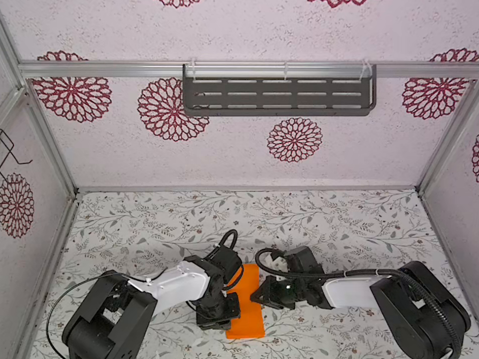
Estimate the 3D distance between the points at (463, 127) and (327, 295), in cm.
71.8
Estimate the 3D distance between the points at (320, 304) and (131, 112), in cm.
73.7
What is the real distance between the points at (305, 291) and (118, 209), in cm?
68.4
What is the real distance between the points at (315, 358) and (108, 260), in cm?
62.1
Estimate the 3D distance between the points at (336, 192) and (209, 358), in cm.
68.7
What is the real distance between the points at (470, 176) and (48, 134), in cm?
122.2
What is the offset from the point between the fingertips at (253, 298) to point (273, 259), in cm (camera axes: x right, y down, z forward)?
4.8, -10.8, -2.9
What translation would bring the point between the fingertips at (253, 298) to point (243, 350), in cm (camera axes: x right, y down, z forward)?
-3.0, 10.7, -8.9
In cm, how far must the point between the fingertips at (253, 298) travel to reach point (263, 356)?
15.4
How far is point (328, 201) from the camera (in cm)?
121.5
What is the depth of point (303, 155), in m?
1.197
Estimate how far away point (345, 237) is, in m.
1.116
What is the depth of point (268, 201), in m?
1.217
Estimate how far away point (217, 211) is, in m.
1.178
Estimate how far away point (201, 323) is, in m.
0.850
